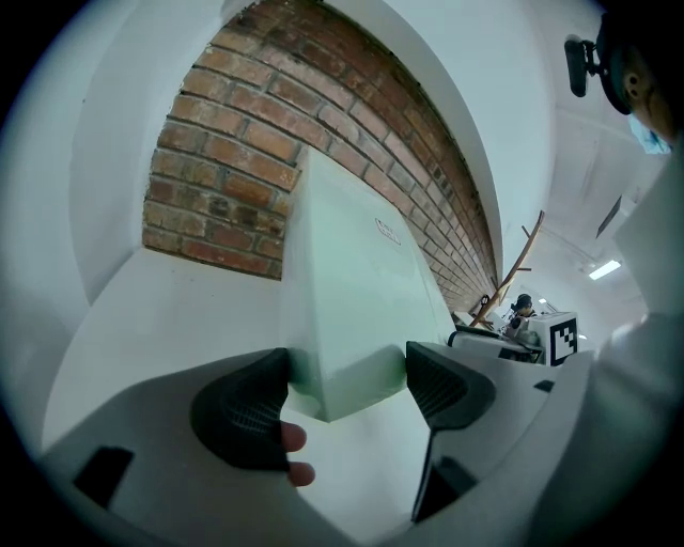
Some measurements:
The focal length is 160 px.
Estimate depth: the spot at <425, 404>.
0.064 m.

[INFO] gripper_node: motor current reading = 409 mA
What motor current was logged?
The logged motor current was 409 mA.

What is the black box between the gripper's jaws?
The box between the jaws is white or pale green, not black.

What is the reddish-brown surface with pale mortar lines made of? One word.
Brick

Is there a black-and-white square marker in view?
Yes, there is a black-and-white square marker on the right.

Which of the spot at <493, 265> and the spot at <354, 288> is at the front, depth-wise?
The spot at <354, 288>.

